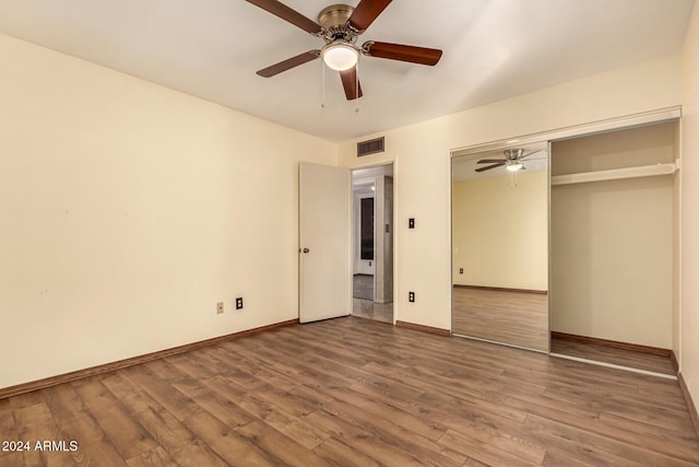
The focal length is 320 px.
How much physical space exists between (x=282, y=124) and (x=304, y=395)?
10.2ft

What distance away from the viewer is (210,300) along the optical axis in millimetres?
3328

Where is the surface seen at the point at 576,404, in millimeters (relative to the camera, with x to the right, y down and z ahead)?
(1505, 1131, 2111)

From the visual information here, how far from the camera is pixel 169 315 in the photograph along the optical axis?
9.93 feet

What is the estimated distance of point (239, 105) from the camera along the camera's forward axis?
344cm

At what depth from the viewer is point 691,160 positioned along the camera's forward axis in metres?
2.14

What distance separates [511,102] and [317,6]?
225 cm

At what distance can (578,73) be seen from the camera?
2750 mm

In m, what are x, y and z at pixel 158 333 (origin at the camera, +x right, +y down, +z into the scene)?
(-1.76, 0.92, 2.94)

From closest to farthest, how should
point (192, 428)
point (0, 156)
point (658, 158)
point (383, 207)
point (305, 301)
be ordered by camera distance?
1. point (192, 428)
2. point (0, 156)
3. point (658, 158)
4. point (305, 301)
5. point (383, 207)

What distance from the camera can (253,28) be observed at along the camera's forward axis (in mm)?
2162

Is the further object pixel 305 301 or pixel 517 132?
pixel 305 301

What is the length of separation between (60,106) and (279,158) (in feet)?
6.77

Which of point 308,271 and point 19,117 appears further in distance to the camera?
point 308,271

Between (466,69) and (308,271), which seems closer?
(466,69)

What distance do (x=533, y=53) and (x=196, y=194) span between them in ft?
10.6

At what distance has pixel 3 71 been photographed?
2.24 meters

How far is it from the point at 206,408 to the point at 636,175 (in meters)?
4.06

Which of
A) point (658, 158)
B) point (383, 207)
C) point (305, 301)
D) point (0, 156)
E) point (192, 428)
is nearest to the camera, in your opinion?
point (192, 428)

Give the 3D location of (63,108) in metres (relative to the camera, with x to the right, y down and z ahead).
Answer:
(-2.22, -0.97, 2.47)

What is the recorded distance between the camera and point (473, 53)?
2.42 meters

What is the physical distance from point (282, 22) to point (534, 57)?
6.33 feet

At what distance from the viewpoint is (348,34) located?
1.99 m
